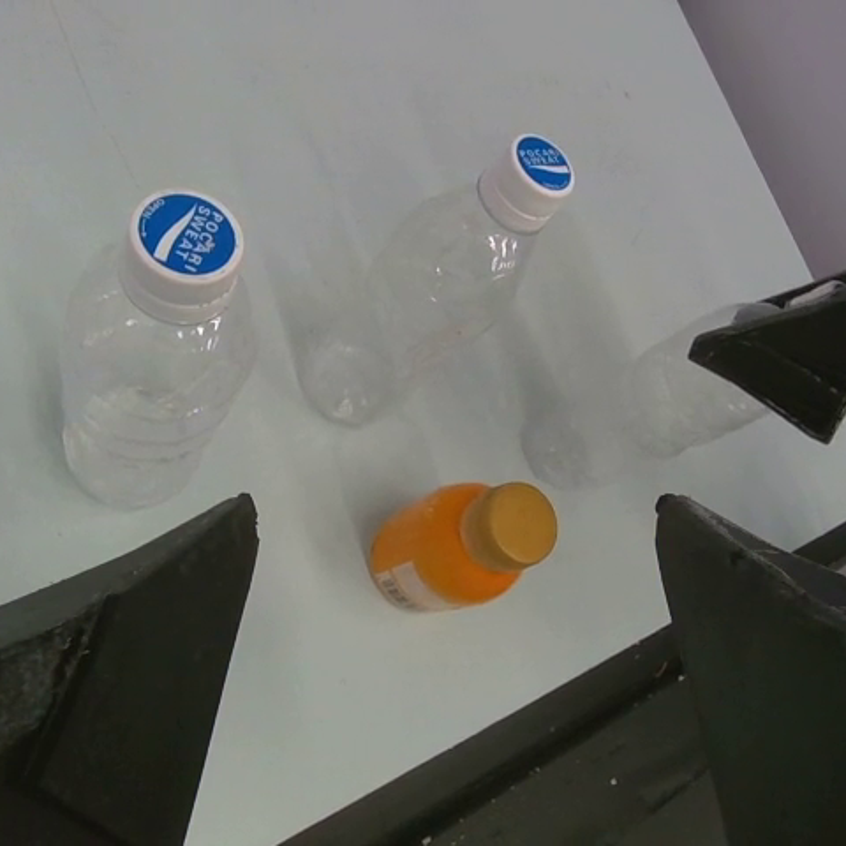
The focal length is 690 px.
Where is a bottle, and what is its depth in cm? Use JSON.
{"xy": [457, 547], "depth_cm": 32.8}
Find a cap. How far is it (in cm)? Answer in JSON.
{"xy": [185, 238], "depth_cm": 18.3}
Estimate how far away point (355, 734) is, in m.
0.368
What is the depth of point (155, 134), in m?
0.419
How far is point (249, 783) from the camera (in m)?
0.337
